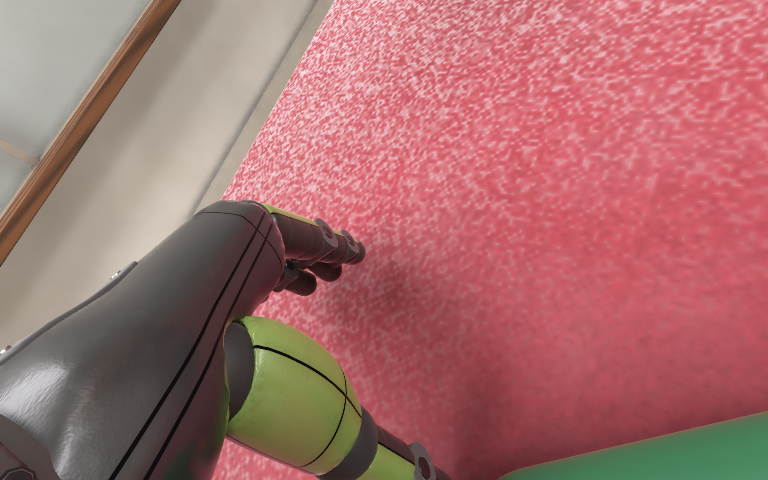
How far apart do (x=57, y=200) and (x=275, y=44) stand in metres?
1.119

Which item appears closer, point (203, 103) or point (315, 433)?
point (315, 433)

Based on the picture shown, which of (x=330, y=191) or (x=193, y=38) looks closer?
(x=330, y=191)

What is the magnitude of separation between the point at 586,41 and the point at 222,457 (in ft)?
1.042

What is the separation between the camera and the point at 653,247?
0.170 m

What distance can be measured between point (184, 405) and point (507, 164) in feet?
0.646

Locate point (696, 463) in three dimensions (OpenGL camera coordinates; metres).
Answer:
(0.077, -0.055, -0.102)

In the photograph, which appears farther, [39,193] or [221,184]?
[221,184]

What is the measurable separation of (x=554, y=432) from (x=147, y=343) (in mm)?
149

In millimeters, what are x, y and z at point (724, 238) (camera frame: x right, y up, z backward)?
(130, 1, -158)

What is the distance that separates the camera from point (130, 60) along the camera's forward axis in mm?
1350

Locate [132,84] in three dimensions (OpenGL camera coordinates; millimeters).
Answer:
(-934, 577, -1539)

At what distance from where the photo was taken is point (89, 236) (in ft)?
5.007

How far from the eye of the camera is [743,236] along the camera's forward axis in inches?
6.12

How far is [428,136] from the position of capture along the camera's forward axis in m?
0.268

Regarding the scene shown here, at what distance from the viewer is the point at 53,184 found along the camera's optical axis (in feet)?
4.133

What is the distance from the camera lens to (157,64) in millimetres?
1589

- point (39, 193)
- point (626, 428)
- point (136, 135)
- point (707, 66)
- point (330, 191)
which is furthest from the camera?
point (136, 135)

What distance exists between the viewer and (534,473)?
12.6cm

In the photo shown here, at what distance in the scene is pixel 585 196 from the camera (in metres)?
0.195

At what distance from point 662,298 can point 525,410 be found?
69 millimetres

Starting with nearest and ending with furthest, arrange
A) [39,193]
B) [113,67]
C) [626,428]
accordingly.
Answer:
[626,428], [39,193], [113,67]

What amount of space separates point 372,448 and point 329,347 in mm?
122
